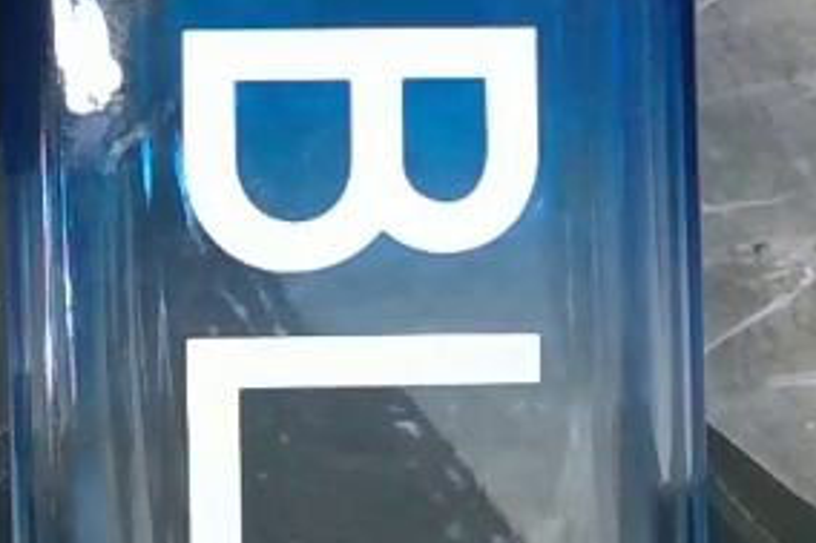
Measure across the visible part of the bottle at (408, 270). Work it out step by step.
Real size ≈ 5.7 cm
Endpoints: (11, 282), (697, 263)
Size in the image = √((697 − 11)² + (282 − 263)²) = 686 px
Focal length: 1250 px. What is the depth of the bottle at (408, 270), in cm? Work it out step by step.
Depth = focal length × real size / size in the image = 1250 × 5.7 / 686 = 10.4 cm
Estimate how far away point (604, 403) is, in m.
0.103
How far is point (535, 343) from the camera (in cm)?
10.3
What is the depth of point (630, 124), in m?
0.104
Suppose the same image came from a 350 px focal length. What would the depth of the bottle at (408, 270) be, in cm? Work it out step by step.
Depth = focal length × real size / size in the image = 350 × 5.7 / 686 = 2.9 cm
